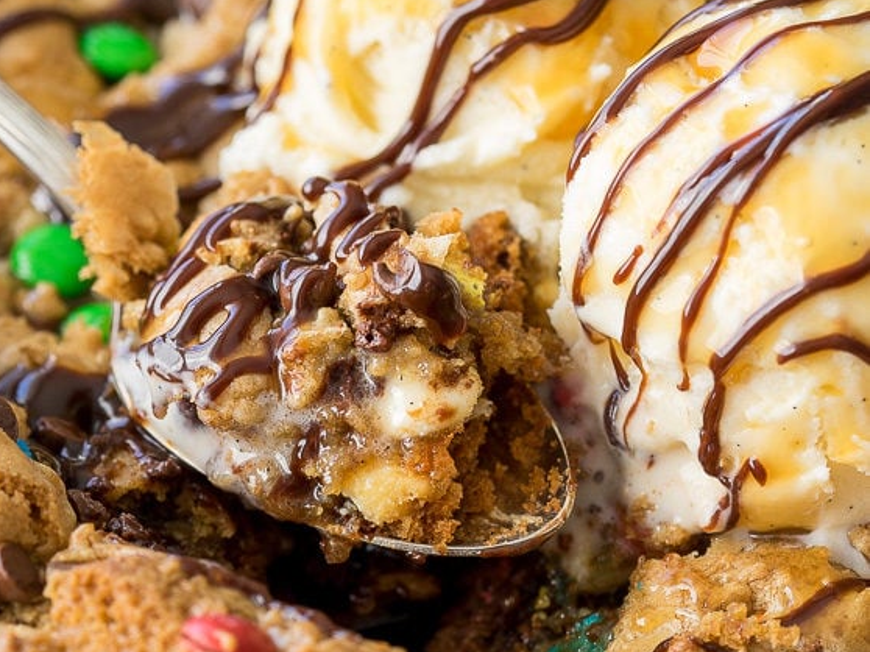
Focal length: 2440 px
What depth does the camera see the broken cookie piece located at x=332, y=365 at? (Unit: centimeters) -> 26.4
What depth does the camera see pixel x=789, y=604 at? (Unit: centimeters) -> 26.5
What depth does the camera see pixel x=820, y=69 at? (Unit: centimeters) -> 25.9
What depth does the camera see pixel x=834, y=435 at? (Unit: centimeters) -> 26.1
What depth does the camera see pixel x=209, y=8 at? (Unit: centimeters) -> 34.2
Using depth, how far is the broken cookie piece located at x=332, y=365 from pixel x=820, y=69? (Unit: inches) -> 2.4
